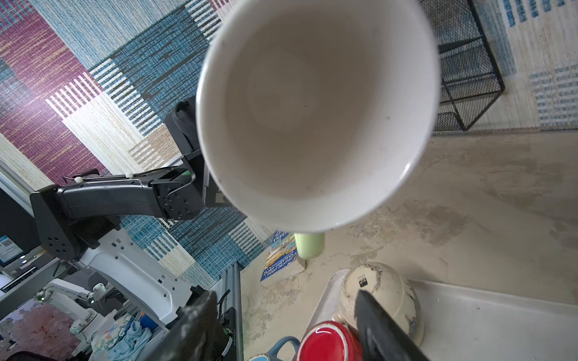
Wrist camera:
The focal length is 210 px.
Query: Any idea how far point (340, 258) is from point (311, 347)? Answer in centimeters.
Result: 23.3 cm
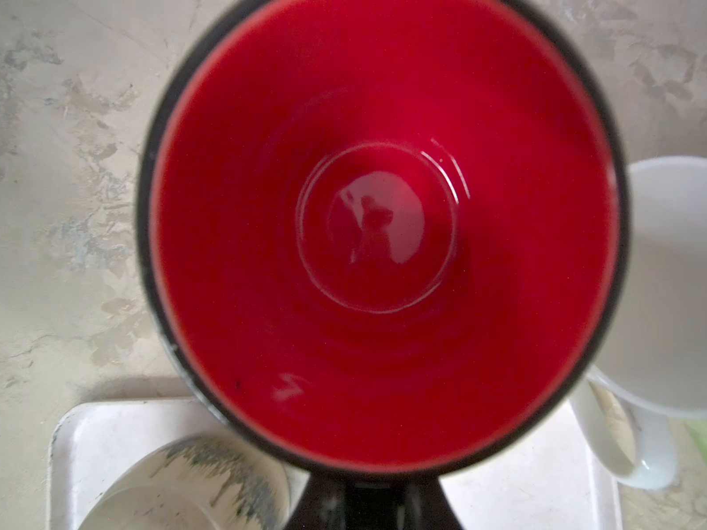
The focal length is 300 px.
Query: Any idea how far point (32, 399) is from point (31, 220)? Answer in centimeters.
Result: 13.7 cm
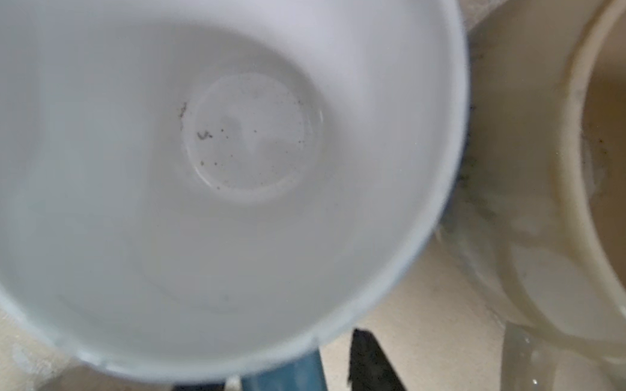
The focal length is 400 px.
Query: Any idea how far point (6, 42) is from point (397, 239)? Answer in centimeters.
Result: 7.2 cm
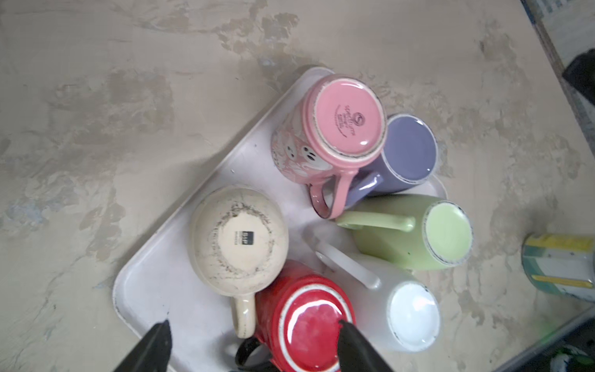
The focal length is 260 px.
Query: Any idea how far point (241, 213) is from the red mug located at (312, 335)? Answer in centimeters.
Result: 11.7 cm
